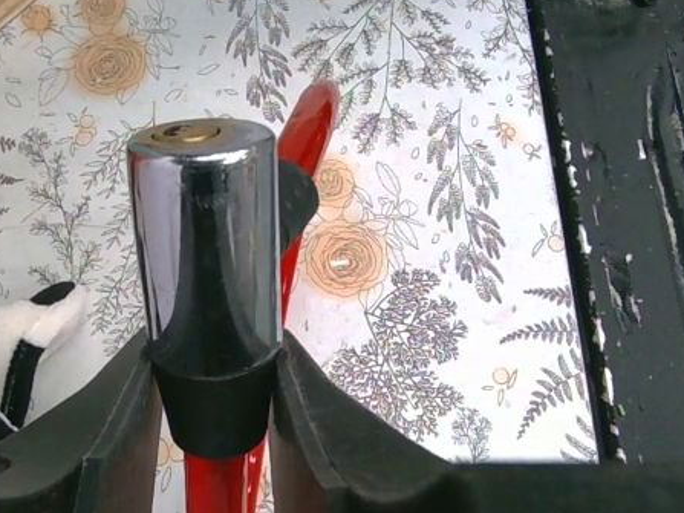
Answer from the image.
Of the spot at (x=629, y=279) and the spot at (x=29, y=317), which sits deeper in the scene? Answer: the spot at (x=629, y=279)
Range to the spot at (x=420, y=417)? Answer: 309 millimeters
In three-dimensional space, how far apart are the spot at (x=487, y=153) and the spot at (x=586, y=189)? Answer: 51 millimeters
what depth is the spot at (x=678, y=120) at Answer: 370 millimeters
